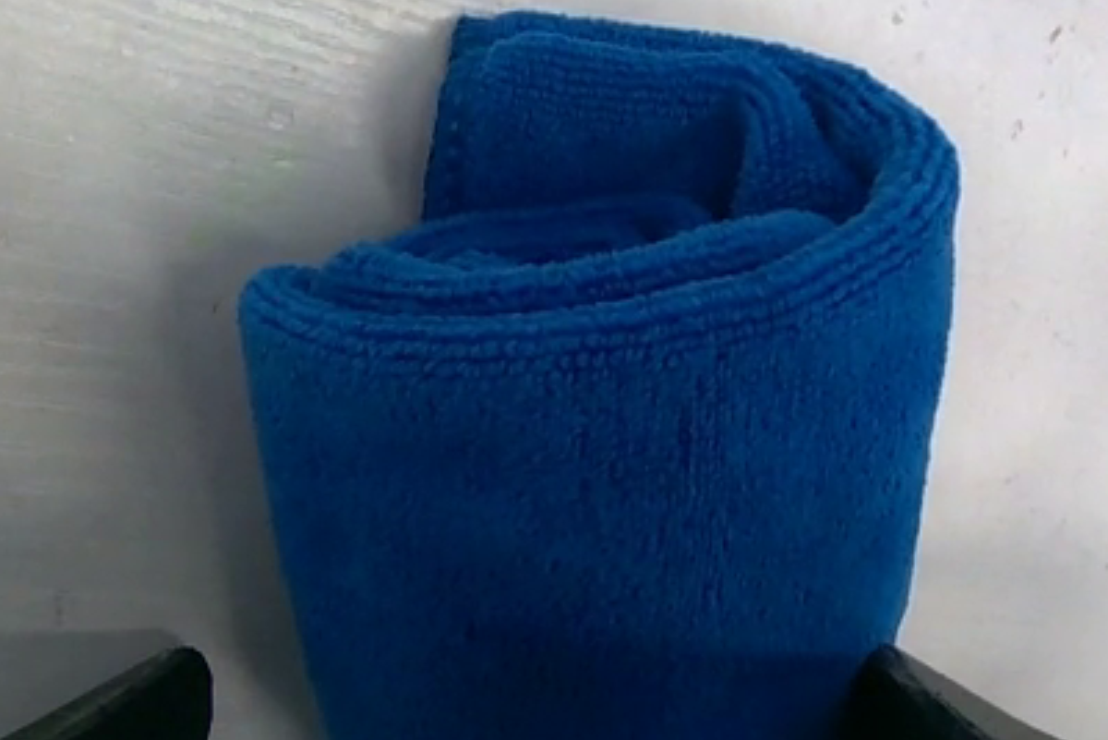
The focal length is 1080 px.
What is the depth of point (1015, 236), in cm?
22.1
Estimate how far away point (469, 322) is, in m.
0.102
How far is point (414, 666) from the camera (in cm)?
12.2
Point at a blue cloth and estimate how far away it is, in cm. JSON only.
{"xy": [596, 425], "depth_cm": 10.4}
